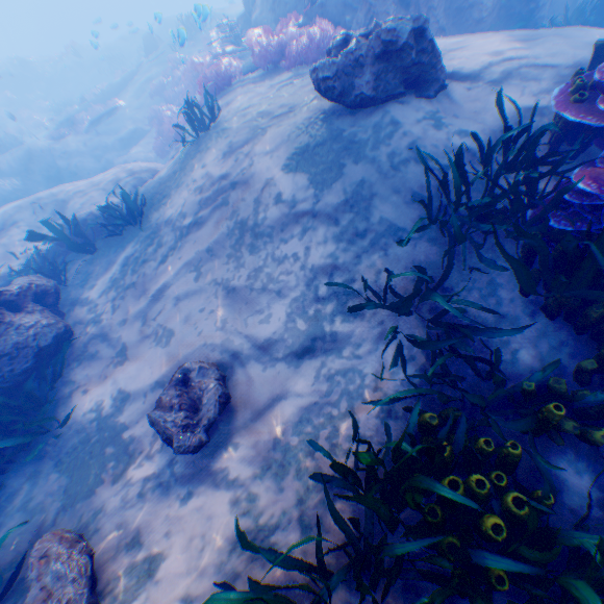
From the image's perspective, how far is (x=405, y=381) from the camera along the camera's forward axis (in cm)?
380

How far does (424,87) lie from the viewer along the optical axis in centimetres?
542

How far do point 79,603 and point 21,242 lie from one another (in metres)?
10.4

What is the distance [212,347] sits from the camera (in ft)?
16.2

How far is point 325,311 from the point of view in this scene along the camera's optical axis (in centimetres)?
455

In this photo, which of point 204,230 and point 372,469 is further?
point 204,230

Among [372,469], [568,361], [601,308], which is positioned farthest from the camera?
[568,361]

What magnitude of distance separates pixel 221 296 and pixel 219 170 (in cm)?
278

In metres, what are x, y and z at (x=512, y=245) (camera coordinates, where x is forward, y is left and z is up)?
(4.30, -2.77, 0.74)

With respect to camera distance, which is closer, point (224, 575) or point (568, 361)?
point (224, 575)

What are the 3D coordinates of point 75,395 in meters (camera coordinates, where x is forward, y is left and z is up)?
(5.57, 3.70, -1.53)

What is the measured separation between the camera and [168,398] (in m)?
4.35

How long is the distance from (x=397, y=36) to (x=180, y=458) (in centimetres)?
653

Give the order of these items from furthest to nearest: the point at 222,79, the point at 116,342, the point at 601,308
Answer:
the point at 222,79
the point at 116,342
the point at 601,308

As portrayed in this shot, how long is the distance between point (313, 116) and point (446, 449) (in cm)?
560

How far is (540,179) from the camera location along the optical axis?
3755 mm

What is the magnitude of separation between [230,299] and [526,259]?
4.00m

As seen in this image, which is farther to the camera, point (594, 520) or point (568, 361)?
point (568, 361)

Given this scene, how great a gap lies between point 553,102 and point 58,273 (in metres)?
9.75

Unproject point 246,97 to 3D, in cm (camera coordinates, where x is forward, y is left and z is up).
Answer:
(870, 143, 527)

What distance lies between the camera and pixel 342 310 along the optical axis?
14.7 ft

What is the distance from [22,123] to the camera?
84.4 feet

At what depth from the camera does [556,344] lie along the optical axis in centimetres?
361
